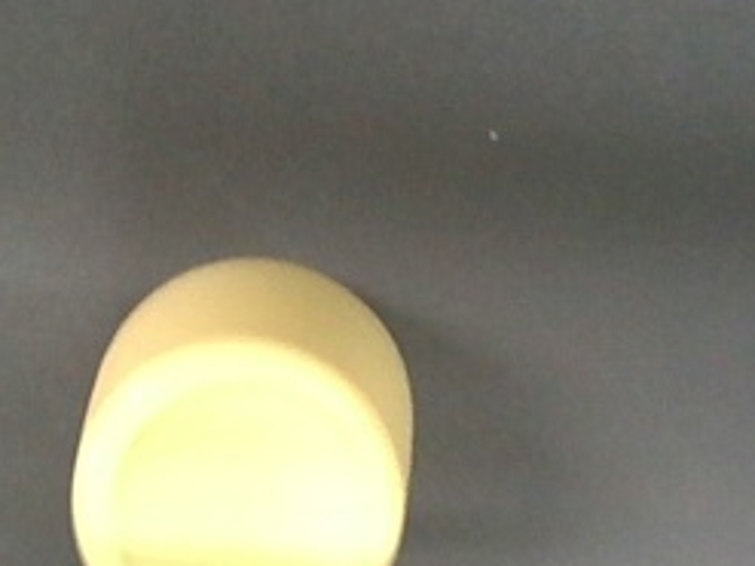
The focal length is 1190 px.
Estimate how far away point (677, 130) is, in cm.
28.2
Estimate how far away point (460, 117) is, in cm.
28.1
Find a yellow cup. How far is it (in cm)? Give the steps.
Pixel: (243, 457)
Opposite edges: (83, 430), (403, 495)
Apparent size = sqrt((403 - 83)**2 + (495 - 430)**2) = 327 px
Actual size ~ 5.6 cm
Distance = focal length * actual size / apparent size = 1190 * 5.6 / 327 = 20.4 cm
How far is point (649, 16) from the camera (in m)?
0.28
